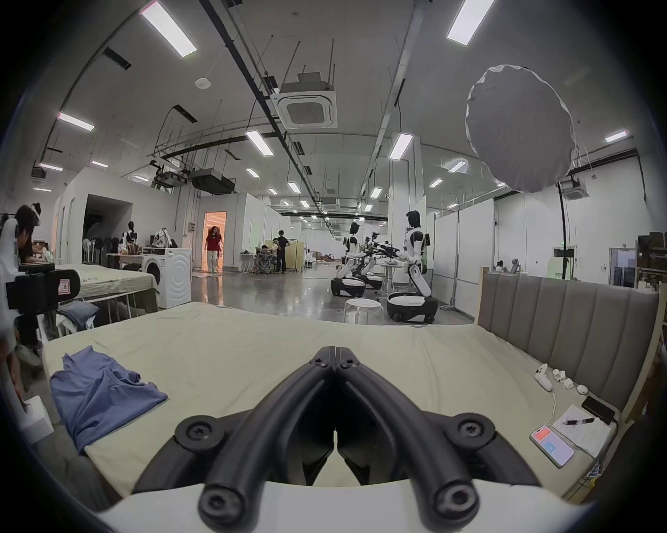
**Question:** nearer the camera? point [171, 214] or point [227, 390]
**Answer:** point [227, 390]

**Question:** Point [356, 126] is it farther from camera than point [420, 252]? (Y/N)
**Answer:** Y

**Question:** How far does the camera sit from point [241, 151]? A rough figure will do.
**Answer:** roughly 23 ft

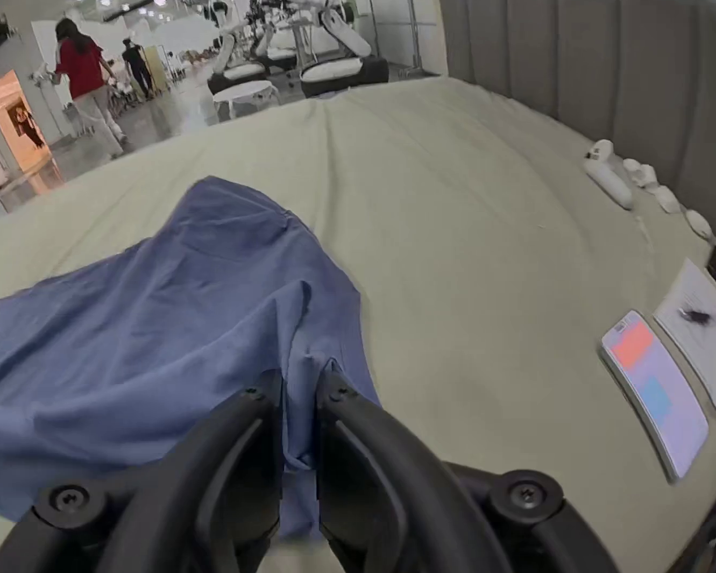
**Question:** nearer the camera? point [225, 196] or point [282, 50]
**Answer:** point [225, 196]

**Question:** Point [65, 147] is it farther from camera than point [507, 242]? (Y/N)
**Answer:** Y

**Question:** How far does the camera sit from point [325, 27]? A rough figure will do.
**Answer:** roughly 6 ft

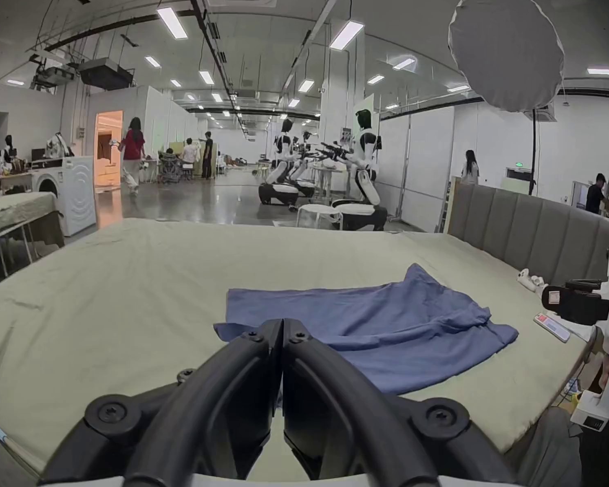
**Question:** nearer the camera? point [238, 283] or point [256, 213]
**Answer:** point [238, 283]

**Question:** Point [127, 283] is it farther from camera than point [156, 112]? (Y/N)
**Answer:** N

**Question:** How far does the camera sit from point [439, 181]? A rough figure will do.
**Answer:** roughly 9 ft

